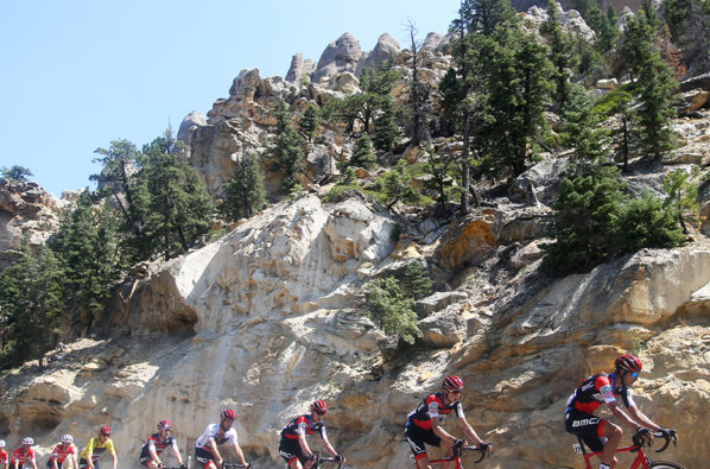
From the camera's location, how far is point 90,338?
38393mm

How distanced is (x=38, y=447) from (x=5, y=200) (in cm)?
5237

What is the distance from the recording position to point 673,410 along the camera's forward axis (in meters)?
14.8

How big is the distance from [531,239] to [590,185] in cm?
523

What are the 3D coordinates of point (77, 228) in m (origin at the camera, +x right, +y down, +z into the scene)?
(-19.63, -0.46, 45.21)

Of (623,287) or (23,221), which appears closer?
(623,287)

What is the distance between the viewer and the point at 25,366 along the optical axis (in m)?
39.5

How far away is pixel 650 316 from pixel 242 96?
52.9 metres

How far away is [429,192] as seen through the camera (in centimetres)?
3513

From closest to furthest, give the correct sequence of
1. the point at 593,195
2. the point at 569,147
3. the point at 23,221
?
the point at 593,195 → the point at 569,147 → the point at 23,221

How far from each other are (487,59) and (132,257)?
26532 millimetres

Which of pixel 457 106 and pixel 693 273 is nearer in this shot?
pixel 693 273

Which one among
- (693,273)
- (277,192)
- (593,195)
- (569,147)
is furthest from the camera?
(277,192)

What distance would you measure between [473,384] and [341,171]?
26781 mm

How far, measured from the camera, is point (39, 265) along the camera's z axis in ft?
145

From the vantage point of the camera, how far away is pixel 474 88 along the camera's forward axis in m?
37.1

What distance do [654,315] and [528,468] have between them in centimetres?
519

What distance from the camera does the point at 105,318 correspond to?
3971 centimetres

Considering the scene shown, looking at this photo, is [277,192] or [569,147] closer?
[569,147]

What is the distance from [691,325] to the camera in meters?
16.3

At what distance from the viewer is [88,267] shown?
4136 centimetres

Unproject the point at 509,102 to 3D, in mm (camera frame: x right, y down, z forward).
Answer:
(7781, -6647, 32018)

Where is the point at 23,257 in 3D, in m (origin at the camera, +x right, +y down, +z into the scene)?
(-28.67, 1.90, 55.20)
